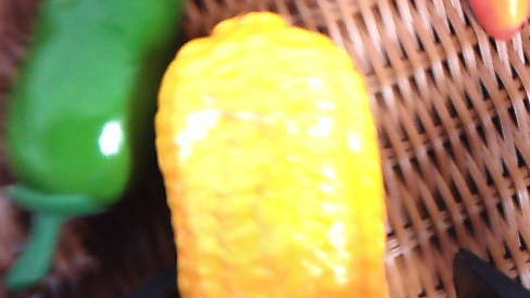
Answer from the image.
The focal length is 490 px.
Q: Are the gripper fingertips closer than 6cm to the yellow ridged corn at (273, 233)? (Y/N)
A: Y
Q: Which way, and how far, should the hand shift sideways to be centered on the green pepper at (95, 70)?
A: left: 5.3cm
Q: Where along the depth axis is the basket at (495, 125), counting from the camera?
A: 14.5cm
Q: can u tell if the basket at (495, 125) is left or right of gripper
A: right
